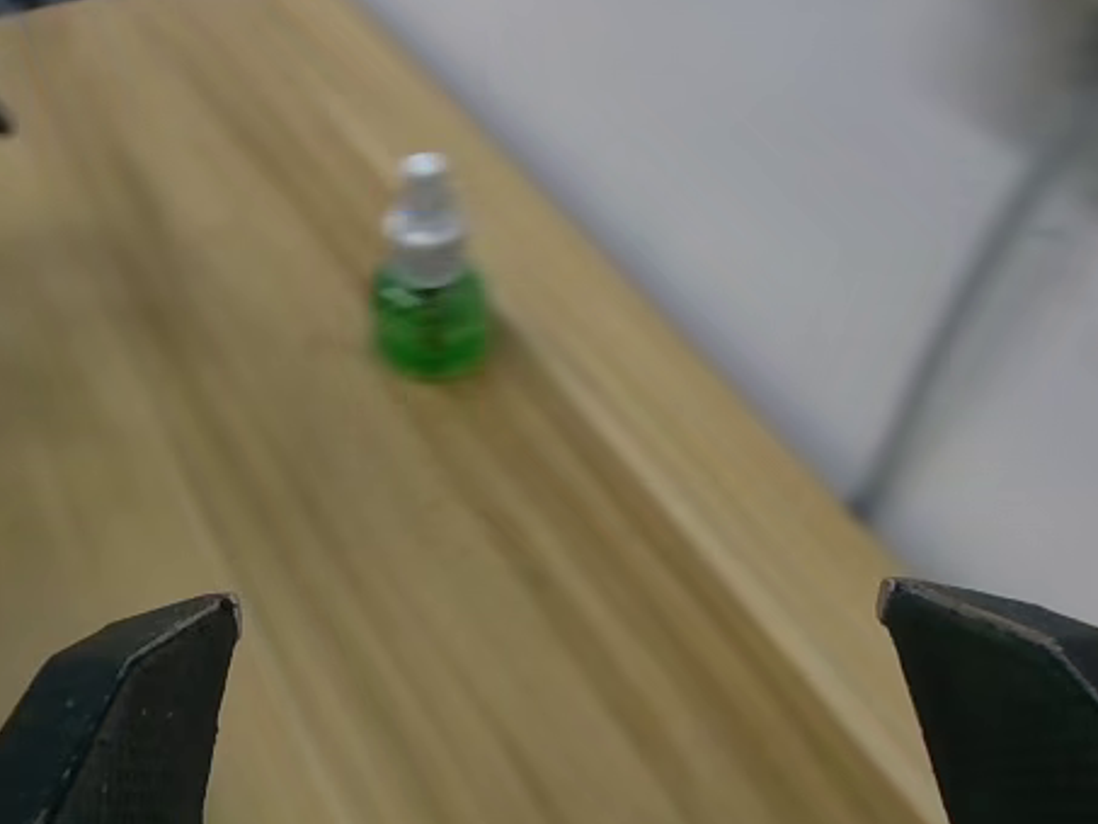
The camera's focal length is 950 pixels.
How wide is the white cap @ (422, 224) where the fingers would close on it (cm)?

2.6 centimeters

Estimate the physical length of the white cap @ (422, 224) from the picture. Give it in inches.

1.7 inches

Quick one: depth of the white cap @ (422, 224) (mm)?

317 millimeters

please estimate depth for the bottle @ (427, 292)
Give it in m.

0.331 meters

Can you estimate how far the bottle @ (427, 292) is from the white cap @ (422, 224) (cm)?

2.4 centimeters

